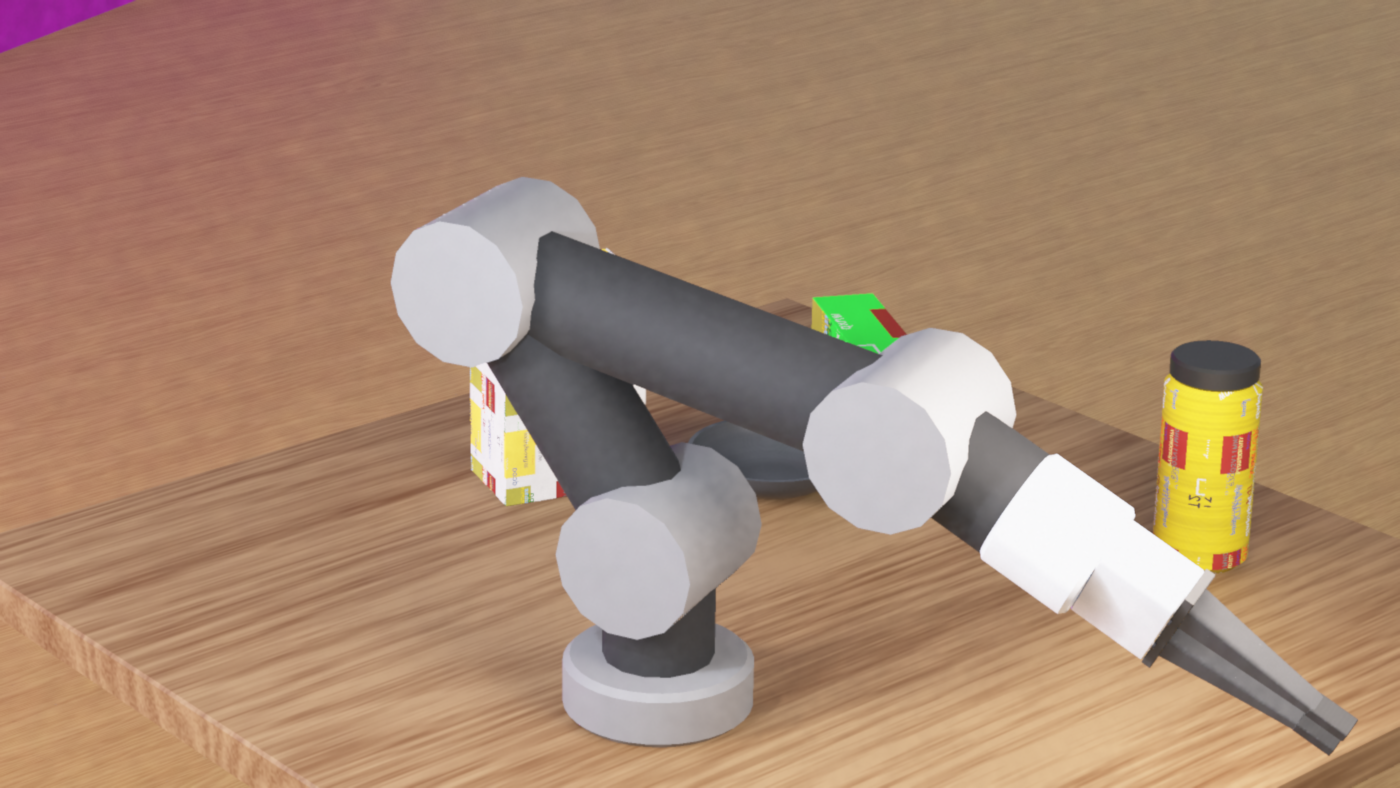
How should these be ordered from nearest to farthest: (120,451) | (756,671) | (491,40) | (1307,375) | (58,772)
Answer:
(756,671) → (58,772) → (120,451) → (1307,375) → (491,40)

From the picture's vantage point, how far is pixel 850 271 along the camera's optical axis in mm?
4930

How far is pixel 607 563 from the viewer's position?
1.779 meters

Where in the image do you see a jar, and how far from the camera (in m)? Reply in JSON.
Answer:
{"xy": [1208, 453], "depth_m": 1.998}

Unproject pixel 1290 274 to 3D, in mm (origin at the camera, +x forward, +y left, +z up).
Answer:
(4950, -939, 190)

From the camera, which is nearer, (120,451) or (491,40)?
(120,451)

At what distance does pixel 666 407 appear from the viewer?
2.290m

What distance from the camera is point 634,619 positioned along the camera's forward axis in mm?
1783

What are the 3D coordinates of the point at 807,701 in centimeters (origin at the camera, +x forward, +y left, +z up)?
(186.2, -6.4, -18.4)

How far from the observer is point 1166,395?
2010 millimetres

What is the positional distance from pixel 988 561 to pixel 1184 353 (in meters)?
0.380

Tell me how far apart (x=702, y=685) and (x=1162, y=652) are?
275 millimetres

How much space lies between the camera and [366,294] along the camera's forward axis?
4.798 m

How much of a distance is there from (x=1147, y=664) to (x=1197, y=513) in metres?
0.323

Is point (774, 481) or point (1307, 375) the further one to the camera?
point (1307, 375)

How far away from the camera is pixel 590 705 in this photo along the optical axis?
5.934 ft

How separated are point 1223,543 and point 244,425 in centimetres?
248.0

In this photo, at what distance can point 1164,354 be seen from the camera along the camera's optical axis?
4613 mm
